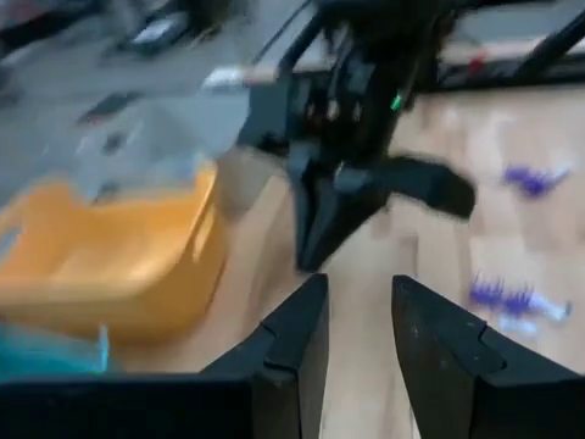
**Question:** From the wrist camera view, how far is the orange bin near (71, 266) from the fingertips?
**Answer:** 39.3 centimeters

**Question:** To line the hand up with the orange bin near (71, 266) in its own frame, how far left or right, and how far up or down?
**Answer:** left by 26.8 centimeters, then down by 12.1 centimeters

